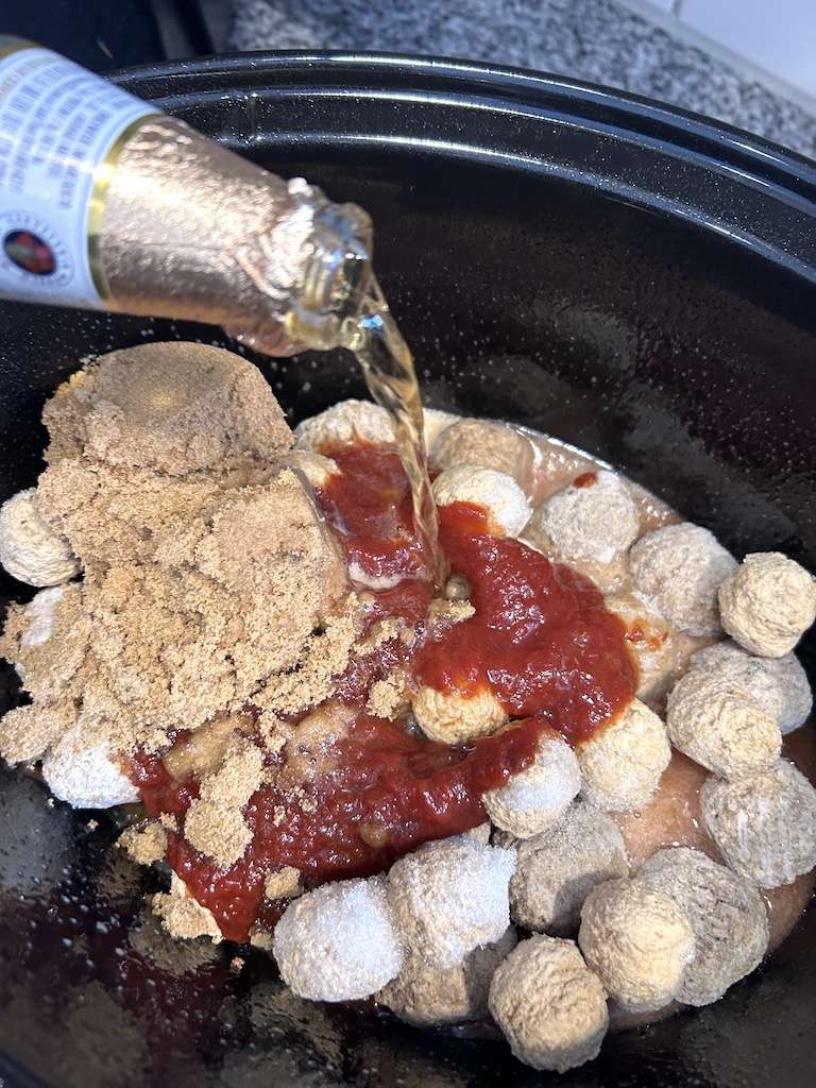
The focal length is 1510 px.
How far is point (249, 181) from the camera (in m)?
0.245
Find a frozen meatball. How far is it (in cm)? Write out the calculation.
Position in the image: (712, 919)
Endpoints: (683, 847), (735, 982)
Size in the image = sqrt((735 - 683)^2 + (982 - 847)^2) = 145 px
Physical size: about 2.8 cm
Depth = focal length * physical size / size in the image = 1510 * 2.8 / 145 = 29.2 cm
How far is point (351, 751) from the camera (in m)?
0.300
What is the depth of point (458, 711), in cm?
29.9
